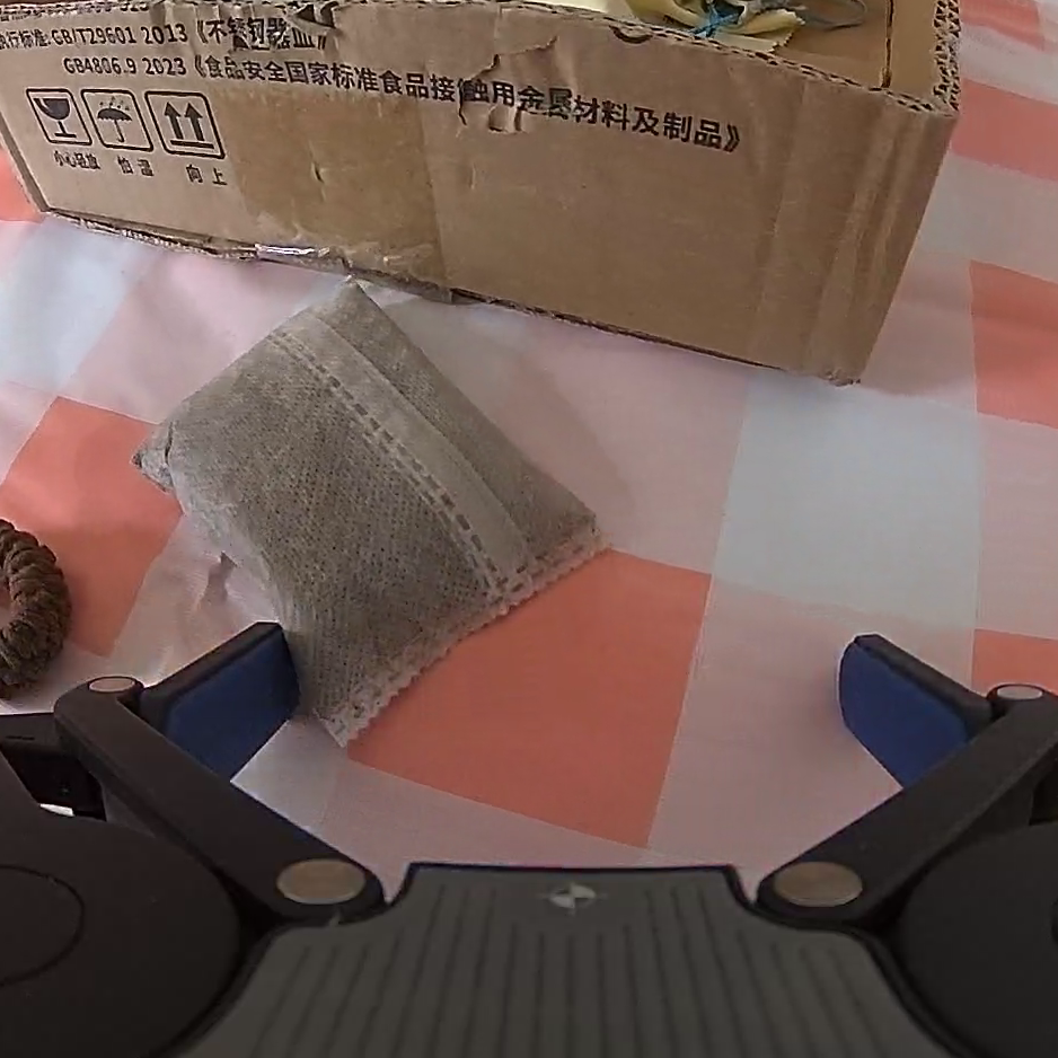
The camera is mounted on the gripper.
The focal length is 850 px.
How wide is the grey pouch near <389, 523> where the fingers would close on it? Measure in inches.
approximately 2.1 inches
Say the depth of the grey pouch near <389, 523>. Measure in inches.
approximately 6.0 inches
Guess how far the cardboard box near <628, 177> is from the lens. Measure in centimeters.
approximately 15.3 centimeters
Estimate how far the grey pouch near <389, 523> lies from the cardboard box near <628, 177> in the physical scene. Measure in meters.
approximately 0.079 meters
